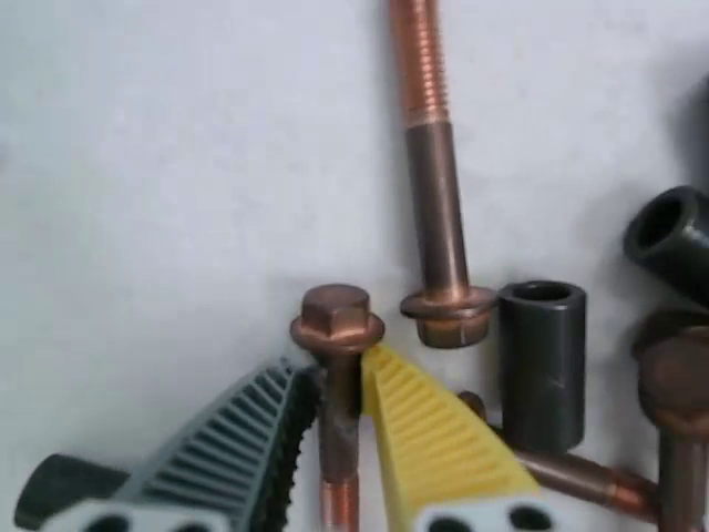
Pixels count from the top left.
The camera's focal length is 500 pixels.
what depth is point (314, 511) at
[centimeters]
approx. 12.7cm
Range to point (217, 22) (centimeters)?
approx. 10.1cm
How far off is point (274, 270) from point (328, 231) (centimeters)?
approx. 1.5cm
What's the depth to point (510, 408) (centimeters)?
approx. 10.9cm
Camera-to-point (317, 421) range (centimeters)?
approx. 11.6cm
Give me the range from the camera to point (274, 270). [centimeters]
approx. 11.2cm
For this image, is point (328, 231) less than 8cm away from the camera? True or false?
false
